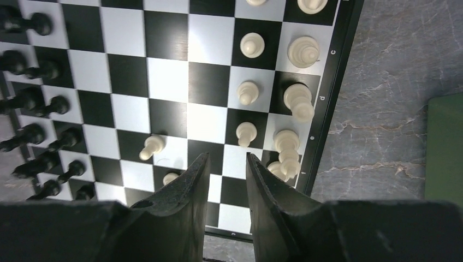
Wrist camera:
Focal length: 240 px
Input: Turn the picture upside down. Is the cream-white pawn located at (155,144) now to the left or right of the white pawn located at (246,130)?
Output: right
Input: Someone named the side of the cream-white pawn located at (155,144) that the white pawn located at (246,130) is on and got it right. Which side did they name, right or left?
Output: right
